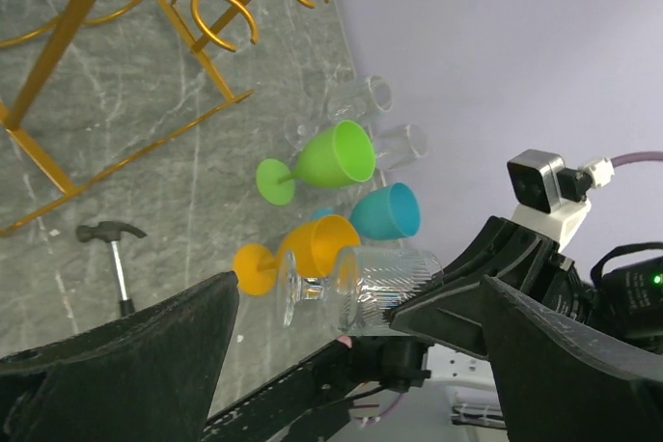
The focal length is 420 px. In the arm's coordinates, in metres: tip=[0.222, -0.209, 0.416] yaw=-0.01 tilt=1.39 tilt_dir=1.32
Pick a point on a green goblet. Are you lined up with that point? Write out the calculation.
Green goblet: at (322, 165)
Spot straight below the gripper: (21, 348)
Offset right in the image ≈ 0.216 m
Offset up in the image ≈ 0.242 m
Image right, in the arm's axes = (cos(yaw), sin(yaw)) = (cos(-0.01), sin(-0.01)) = (1.000, -0.010)
Image up, in the arm's axes = (-sin(yaw), cos(yaw)) = (0.010, 1.000)
Move = offset right × image right + offset up × image up = 0.216 × (1.000, -0.010) + 0.242 × (0.010, 1.000) = (0.218, 0.240) m
New position = tip + move = (0.222, -0.209) + (0.218, 0.240) = (0.440, 0.031) m
Length of the move = √(0.218² + 0.240²) = 0.324 m
Lined up (within 0.02 m)? 0.324 ≥ 0.02, so no
